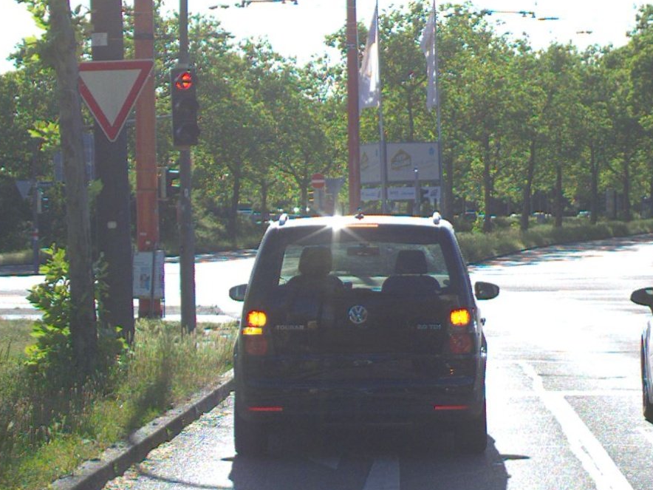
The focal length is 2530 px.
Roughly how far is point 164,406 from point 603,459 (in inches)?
165

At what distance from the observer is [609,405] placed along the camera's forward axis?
21868 millimetres

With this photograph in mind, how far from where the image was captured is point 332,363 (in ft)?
54.8

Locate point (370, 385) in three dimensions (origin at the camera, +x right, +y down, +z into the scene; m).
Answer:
(0.29, 0.91, 16.54)

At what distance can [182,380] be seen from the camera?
861 inches

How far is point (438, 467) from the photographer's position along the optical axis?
16291mm

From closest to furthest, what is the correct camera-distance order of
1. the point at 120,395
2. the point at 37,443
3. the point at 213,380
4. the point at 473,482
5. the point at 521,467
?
the point at 37,443 → the point at 473,482 → the point at 521,467 → the point at 120,395 → the point at 213,380

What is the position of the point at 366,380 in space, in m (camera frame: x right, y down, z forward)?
(0.27, 0.89, 16.63)

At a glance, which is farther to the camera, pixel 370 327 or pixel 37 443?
pixel 370 327

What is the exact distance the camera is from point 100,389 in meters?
20.3

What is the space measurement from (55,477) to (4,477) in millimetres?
500

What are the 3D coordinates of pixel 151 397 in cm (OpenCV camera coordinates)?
(-142, 123, 2064)

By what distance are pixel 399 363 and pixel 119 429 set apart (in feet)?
6.75

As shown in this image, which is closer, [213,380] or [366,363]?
[366,363]

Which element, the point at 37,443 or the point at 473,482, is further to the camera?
the point at 473,482

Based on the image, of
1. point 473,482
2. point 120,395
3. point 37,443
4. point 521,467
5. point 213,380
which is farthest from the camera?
point 213,380

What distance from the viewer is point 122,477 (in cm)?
1475

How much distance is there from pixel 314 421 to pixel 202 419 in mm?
2637

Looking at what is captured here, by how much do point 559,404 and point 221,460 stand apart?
5704 mm

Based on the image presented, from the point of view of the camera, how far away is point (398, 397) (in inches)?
651

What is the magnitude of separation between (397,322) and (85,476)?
3066mm

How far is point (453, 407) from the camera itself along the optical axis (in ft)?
53.2

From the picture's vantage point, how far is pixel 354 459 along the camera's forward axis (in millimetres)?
16925
